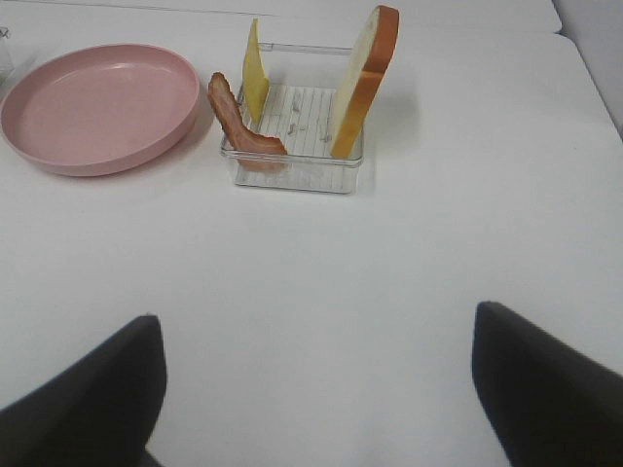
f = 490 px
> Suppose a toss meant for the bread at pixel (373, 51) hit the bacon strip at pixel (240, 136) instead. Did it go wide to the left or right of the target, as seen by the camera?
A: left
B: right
A
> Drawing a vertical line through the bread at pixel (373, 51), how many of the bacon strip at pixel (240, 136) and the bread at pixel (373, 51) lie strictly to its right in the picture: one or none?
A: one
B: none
B
